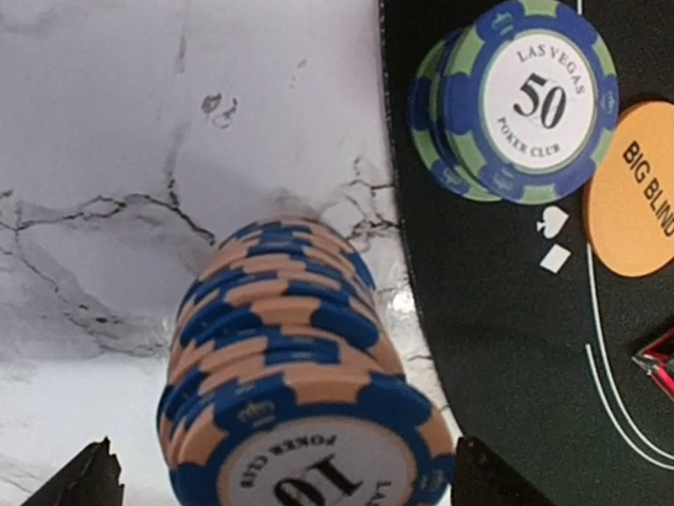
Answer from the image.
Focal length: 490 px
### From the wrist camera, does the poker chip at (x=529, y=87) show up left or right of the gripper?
right

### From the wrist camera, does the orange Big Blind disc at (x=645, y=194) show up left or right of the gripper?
right

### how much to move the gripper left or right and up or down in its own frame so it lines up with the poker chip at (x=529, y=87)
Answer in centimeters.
right: 4.5 centimeters; up: 7.5 centimeters

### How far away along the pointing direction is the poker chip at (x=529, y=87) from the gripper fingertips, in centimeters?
approx. 2.1 centimeters

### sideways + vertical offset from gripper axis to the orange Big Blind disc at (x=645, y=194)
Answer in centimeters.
right: 9.7 centimeters; up: 4.8 centimeters

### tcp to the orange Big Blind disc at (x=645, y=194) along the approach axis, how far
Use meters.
approx. 0.037 meters

